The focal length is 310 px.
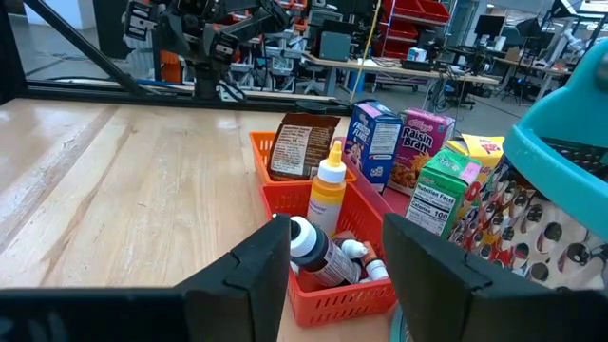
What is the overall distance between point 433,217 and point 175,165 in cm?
36.2

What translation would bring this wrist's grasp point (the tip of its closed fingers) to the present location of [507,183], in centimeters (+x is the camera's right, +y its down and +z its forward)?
(10.9, -1.2, 7.0)

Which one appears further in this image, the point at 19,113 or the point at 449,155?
the point at 19,113

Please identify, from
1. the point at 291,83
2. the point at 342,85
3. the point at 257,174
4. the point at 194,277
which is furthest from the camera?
the point at 342,85

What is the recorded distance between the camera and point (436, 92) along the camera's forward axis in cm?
298.4

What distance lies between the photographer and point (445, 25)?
15.029ft

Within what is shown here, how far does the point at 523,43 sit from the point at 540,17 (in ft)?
1.401

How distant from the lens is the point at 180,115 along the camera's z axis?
647 mm

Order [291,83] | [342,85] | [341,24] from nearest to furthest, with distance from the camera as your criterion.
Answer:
[341,24]
[291,83]
[342,85]

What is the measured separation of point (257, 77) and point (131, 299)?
2.494 m

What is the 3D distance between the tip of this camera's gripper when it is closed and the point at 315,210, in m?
0.212

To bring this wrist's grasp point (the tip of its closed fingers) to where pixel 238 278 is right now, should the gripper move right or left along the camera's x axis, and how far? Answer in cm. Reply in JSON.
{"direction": "left", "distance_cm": 2.4}

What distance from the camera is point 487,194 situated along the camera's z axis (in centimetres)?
19.9

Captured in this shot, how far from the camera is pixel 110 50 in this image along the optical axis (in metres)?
3.653

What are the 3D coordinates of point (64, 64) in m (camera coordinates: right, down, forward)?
(-2.679, -1.201, 3.371)

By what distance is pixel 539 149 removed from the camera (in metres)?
0.147

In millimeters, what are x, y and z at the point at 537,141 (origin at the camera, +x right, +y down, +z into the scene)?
(123, -16, 160)

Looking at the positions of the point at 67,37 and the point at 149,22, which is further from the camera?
the point at 67,37

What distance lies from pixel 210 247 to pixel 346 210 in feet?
0.520

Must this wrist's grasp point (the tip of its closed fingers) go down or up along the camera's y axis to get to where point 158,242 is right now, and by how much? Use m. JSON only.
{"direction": "down", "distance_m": 0.054}

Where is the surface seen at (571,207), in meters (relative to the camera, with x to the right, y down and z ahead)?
(0.108, 0.014, 0.122)

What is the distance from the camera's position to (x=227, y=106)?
716 millimetres

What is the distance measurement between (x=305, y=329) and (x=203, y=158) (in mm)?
327

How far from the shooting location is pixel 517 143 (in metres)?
0.165

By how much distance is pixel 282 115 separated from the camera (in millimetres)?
735

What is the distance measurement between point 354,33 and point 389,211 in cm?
221.7

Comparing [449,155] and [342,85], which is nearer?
[449,155]
